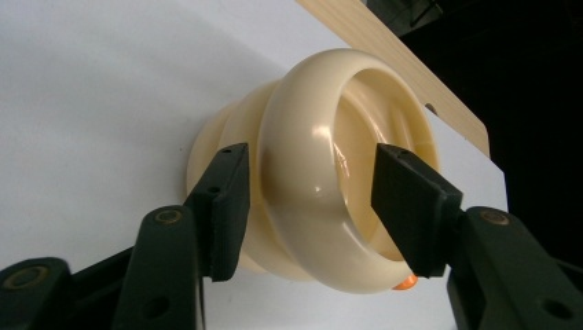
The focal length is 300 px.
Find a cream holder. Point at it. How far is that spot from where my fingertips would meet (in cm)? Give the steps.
Where the fingertips would meet: at (318, 170), depth ~ 11.2 cm
Cream holder: at (312, 120), depth ~ 9.8 cm
Ahead = object depth - fingertip depth = 9.8 - 11.2 = -1.4 cm
Right of the fingertips ~ -0.3 cm
Down from the fingertips ~ -1.7 cm
Total distance = sqrt(ahead**2 + right**2 + down**2) = sqrt((-1.4)**2 + (-0.3)**2 + (-1.7)**2) = 2.2 cm
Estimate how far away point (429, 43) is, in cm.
126.1
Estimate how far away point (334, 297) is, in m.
0.23
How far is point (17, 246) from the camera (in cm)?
11.8
